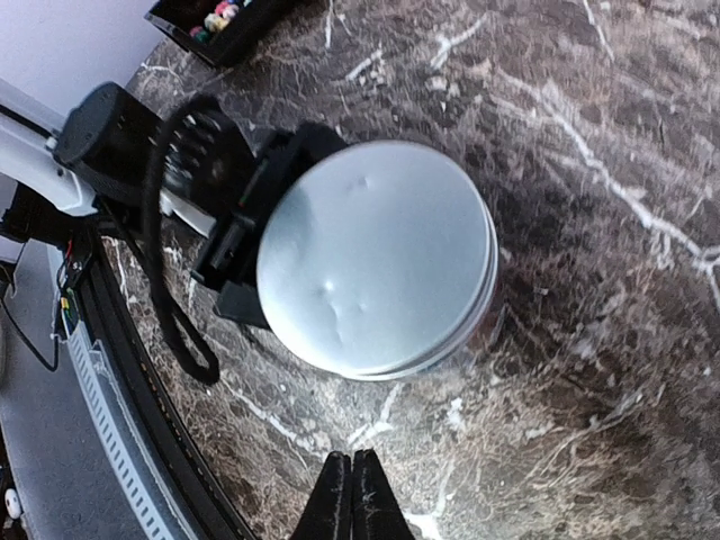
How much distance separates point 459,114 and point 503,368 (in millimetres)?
166

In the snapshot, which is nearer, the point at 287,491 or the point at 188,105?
the point at 188,105

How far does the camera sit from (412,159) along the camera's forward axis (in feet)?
0.411

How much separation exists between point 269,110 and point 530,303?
10.49 inches

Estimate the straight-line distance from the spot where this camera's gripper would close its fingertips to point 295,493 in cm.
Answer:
16.7

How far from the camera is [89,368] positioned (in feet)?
1.168

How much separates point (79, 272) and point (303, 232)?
41.0 cm

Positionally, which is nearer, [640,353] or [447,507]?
[640,353]

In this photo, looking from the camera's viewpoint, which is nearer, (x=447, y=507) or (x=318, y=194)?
(x=318, y=194)

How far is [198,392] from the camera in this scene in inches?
11.02

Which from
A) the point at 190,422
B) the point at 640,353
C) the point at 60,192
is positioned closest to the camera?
the point at 640,353

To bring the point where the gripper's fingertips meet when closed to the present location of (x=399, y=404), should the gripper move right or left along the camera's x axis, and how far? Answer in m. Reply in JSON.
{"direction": "right", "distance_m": 0.029}

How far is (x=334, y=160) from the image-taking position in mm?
140

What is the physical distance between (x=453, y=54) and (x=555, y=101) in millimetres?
87

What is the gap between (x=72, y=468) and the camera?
0.343 meters

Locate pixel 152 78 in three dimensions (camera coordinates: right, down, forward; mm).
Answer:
(-286, -279, 462)

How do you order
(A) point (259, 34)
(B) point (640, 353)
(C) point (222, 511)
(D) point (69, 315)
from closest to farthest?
1. (B) point (640, 353)
2. (C) point (222, 511)
3. (A) point (259, 34)
4. (D) point (69, 315)

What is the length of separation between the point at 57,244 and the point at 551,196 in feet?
1.818

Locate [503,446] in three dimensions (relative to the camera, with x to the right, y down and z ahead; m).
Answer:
(0.083, 0.094, 0.182)

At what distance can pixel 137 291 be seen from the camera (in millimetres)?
344

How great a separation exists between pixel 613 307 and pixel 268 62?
0.362 metres

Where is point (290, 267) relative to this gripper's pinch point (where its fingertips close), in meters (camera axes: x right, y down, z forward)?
(-0.021, -0.053, 0.043)

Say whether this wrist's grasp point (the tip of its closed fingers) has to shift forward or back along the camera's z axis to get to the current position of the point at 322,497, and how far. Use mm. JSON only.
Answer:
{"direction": "back", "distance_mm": 24}

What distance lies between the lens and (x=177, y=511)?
0.854ft

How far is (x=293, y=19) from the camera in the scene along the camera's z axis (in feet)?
1.143

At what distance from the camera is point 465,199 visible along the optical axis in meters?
0.113

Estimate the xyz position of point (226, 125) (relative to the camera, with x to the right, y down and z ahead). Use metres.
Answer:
(-0.048, -0.056, 0.137)
